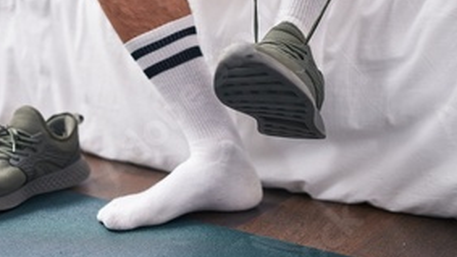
Prompt: i need the depth for the olive green sneaker on floor at (16, 164)
[metres] Digits only.
Response: 1.63

Prompt: i need the depth for the white crew sock at (201, 131)
[metres] Digits only.
Response: 1.57

Prompt: i need the depth for the point at (383, 176)
[metres] Digits only.
Response: 1.60

Prompt: i need the depth for the sneaker rubber sole at (18, 194)
[metres] Digits only.
Response: 1.62

